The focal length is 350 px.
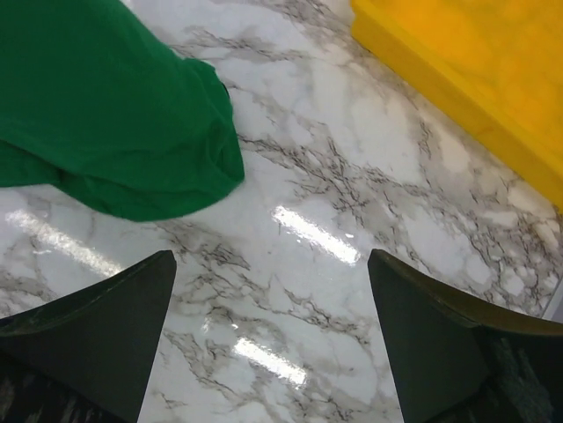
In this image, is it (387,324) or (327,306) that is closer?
(387,324)

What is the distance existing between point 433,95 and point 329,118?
4.35 inches

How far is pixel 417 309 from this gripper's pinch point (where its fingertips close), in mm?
68

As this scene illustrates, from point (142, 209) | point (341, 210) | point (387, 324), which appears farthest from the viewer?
point (341, 210)

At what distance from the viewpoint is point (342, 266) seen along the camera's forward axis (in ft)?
1.15

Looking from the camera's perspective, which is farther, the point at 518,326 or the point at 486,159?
the point at 486,159

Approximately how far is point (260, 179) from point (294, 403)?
0.22 meters

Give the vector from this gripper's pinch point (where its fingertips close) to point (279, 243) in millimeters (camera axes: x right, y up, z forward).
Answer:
(1, -10, 195)

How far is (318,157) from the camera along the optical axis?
35.3 cm

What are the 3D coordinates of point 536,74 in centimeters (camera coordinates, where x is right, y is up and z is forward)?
(28.2, 15.5, 38.1)

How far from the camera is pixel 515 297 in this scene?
0.37 meters

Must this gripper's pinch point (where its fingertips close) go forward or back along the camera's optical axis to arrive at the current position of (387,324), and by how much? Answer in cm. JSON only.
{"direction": "back", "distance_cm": 2.3}

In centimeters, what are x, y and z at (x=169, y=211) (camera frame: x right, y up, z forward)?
(-11.0, 0.2, 33.1)

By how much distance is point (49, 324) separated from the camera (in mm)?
74

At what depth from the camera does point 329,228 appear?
0.35 meters

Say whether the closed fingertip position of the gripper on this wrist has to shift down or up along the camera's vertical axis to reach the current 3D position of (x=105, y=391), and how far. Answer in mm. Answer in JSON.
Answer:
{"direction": "down", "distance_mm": 28}

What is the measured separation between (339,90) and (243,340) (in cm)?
27.1

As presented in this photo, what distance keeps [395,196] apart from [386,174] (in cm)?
2.5

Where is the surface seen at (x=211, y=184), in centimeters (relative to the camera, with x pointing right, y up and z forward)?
(-6.9, 2.7, 33.0)

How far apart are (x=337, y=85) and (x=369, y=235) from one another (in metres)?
0.16

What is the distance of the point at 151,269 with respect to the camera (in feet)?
0.41

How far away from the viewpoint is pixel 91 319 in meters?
0.09

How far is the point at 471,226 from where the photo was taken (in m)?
0.37

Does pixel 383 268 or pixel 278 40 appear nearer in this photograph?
pixel 383 268

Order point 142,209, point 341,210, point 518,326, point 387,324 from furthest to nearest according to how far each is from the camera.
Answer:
point 341,210, point 142,209, point 387,324, point 518,326

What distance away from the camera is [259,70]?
0.35m

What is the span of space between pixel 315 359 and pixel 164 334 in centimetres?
14.9
